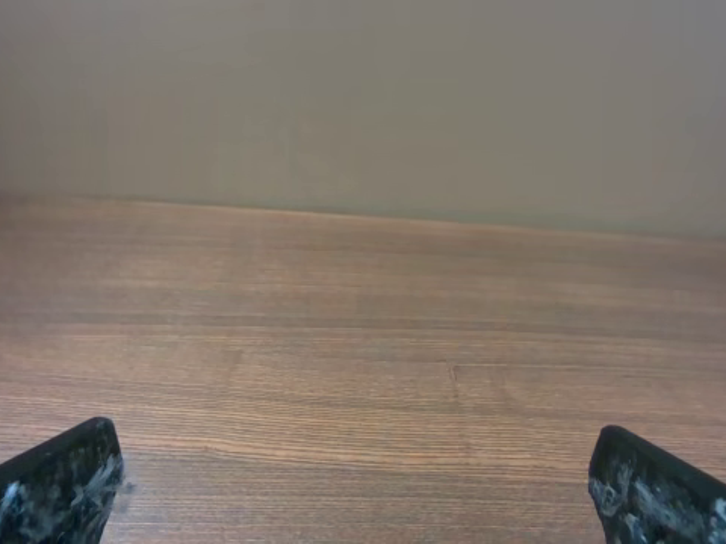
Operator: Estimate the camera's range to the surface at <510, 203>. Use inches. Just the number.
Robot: 24.9
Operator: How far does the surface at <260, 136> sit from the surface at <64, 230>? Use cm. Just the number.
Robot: 24.0
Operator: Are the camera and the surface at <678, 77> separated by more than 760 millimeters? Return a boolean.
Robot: False
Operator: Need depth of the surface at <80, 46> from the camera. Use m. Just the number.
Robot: 0.531
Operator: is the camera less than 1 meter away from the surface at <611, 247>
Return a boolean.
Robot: True
